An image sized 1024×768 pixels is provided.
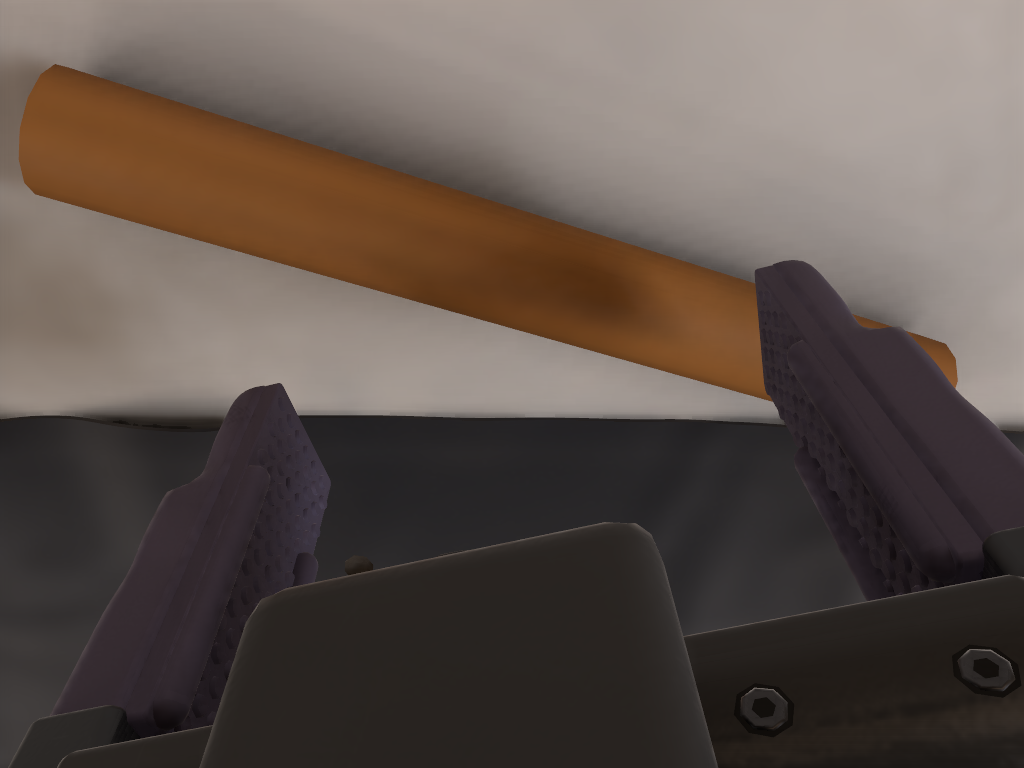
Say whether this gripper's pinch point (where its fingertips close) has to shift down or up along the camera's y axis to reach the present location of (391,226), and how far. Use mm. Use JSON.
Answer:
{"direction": "up", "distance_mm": 34}

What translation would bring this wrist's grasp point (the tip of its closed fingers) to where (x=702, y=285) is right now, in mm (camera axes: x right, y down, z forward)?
(42, -23, 24)

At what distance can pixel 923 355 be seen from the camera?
0.111 meters

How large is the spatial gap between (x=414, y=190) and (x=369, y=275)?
0.021 m

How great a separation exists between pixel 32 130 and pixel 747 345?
160 millimetres

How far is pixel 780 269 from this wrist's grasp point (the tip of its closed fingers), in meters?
0.054

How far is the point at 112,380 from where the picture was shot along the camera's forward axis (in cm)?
21.6

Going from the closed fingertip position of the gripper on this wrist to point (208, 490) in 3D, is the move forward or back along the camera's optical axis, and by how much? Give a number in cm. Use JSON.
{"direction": "back", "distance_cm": 3.0}

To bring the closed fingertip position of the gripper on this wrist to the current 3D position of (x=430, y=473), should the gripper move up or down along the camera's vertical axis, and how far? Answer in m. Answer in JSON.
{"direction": "down", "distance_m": 0.028}

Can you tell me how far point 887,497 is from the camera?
0.308ft

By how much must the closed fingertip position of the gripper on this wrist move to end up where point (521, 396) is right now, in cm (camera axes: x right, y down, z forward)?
(0.0, 0.4, 6.5)

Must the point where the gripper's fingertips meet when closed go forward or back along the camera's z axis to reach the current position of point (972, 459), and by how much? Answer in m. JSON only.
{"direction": "back", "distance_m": 0.066}

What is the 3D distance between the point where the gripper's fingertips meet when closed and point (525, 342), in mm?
56

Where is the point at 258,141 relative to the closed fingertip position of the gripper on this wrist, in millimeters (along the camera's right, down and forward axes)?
(-56, -51, 4)

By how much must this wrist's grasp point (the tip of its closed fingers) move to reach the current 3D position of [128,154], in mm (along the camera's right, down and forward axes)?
(-80, -46, -3)

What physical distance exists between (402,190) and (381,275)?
0.063 feet

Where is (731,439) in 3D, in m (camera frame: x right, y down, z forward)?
(0.066, 0.017, 0.231)

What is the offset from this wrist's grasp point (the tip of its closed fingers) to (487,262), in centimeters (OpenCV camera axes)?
(-0.8, -2.7, 1.2)

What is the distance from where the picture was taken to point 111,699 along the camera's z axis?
0.312ft

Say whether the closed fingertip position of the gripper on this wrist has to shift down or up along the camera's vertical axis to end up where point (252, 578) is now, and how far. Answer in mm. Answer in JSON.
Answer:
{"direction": "down", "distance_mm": 32}
